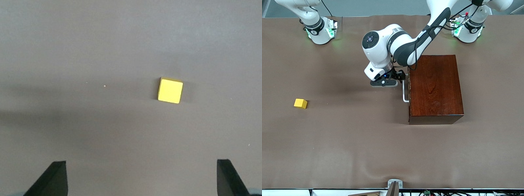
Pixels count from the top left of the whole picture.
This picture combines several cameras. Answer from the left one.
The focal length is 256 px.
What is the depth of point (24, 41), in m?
0.616
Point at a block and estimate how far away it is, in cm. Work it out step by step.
Location: (170, 90)
Edge pixels: (158, 88), (182, 92)
Apparent size = √((182 - 158)² + (92 - 88)²) = 24 px
Physical size ≈ 5.5 cm
Depth = focal length × physical size / apparent size = 256 × 5.5 / 24 = 58.7 cm
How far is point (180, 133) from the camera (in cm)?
64.2
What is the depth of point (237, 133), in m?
0.642
